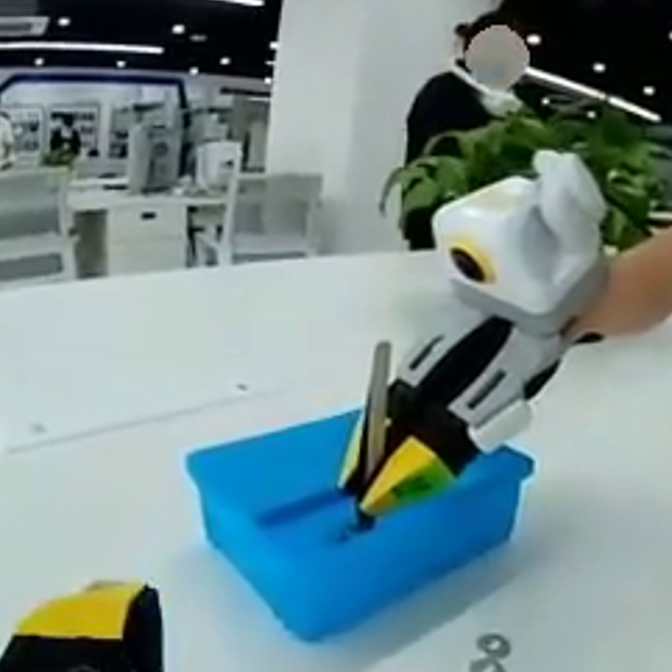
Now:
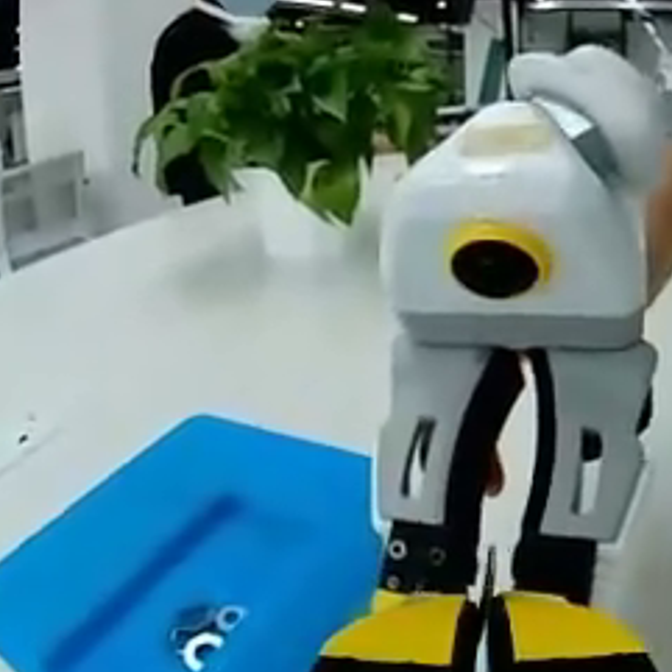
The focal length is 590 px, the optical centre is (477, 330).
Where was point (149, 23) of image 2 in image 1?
[406, 76]
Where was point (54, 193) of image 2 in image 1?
[285, 207]
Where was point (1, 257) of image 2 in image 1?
[224, 249]
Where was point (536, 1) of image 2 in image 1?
out of view
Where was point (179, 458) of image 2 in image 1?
hidden
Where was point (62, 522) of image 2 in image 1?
[282, 435]
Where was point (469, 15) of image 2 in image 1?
out of view
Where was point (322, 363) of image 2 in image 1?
hidden
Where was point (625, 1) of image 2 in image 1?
out of view
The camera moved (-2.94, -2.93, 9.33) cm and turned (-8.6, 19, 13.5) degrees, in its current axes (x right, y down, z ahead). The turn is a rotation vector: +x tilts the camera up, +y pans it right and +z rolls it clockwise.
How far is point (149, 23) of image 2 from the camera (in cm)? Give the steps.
Match in image 1: (406, 76)
Lens distortion: too large to triangulate
Estimated depth ≈ 261.0 cm
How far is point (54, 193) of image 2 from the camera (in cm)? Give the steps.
Match in image 1: (285, 207)
Lens distortion: too large to triangulate
Estimated depth ≈ 203.6 cm
